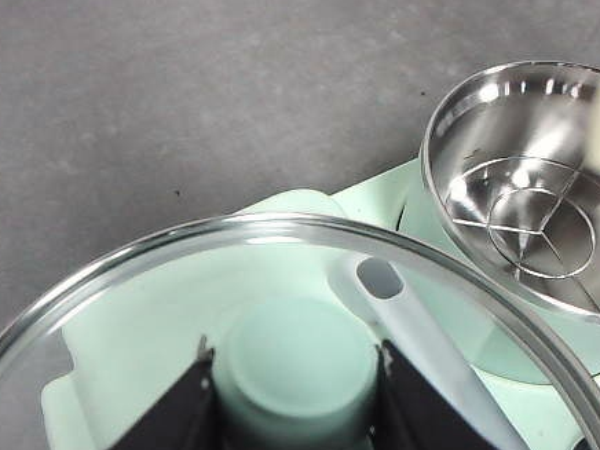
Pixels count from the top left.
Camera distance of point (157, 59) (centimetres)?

53.3 centimetres.

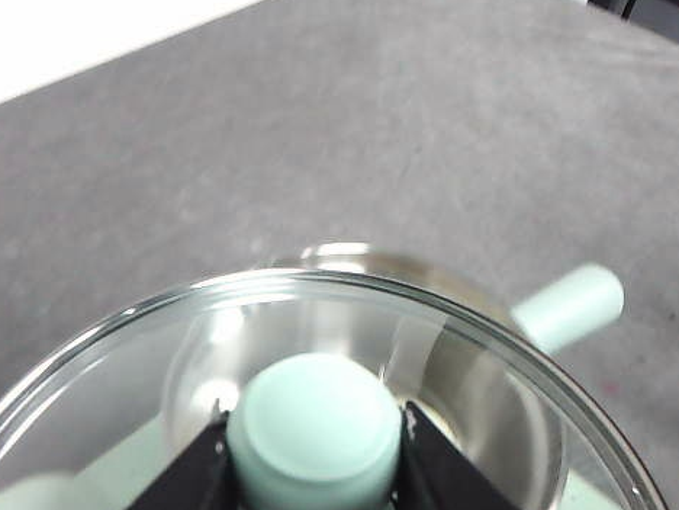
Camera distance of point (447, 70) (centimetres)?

69.7 centimetres.

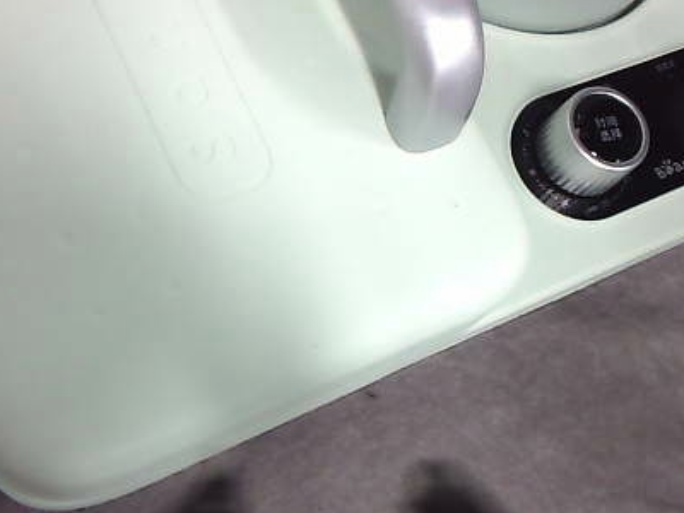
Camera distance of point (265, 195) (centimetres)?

21.3 centimetres.

